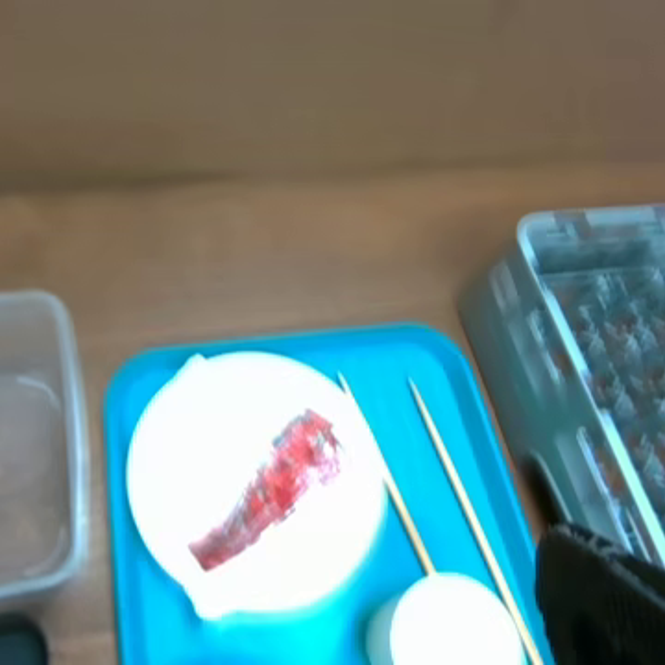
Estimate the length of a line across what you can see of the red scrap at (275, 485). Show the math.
True size ≈ 13.0 cm
Opposite edges: (200, 561), (331, 430)
Apparent size = sqrt((331 - 200)^2 + (561 - 430)^2) = 185 px
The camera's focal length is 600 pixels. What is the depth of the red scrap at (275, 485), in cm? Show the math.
Depth = focal length * true size / apparent size = 600 * 13.0 / 185 = 42.2 cm
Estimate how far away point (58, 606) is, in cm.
40.3
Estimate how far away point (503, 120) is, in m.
0.58
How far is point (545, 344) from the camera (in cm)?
45.1
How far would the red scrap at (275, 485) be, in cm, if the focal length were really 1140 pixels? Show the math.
Depth = focal length * true size / apparent size = 1140 * 13.0 / 185 = 80.1 cm
